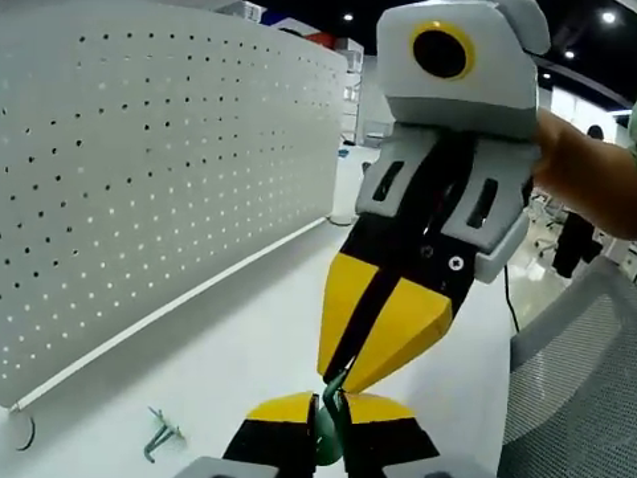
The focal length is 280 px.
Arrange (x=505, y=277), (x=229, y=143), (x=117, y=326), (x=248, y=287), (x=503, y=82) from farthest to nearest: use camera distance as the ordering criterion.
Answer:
(x=505, y=277) → (x=248, y=287) → (x=229, y=143) → (x=117, y=326) → (x=503, y=82)

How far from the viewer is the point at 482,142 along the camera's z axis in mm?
108

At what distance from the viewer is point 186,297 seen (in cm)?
35.3

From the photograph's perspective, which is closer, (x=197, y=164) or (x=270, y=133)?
(x=197, y=164)

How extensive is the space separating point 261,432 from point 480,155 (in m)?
0.136

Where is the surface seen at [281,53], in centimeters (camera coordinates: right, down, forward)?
(-5.7, -28.2, 35.5)

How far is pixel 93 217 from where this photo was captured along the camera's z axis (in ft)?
0.689

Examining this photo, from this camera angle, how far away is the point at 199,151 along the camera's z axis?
0.304 m

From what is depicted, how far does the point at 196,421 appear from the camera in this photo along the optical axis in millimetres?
195

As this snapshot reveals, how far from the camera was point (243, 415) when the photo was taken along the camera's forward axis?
0.690 ft

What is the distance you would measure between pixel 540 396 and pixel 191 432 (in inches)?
15.29

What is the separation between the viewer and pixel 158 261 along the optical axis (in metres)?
0.297

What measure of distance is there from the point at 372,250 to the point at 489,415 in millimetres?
254

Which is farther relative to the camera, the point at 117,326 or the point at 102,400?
the point at 117,326

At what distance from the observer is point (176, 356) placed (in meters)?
0.259

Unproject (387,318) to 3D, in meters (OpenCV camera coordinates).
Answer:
(0.023, 0.027, 0.090)

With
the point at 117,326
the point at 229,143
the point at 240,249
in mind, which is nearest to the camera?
the point at 117,326

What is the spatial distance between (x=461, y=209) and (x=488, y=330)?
1.061 ft

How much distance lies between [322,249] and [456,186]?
0.402 m

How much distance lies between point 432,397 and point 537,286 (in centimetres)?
249.9

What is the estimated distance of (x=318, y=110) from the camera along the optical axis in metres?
0.485

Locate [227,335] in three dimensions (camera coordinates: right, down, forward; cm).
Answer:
(-10.7, 11.1, 30.0)
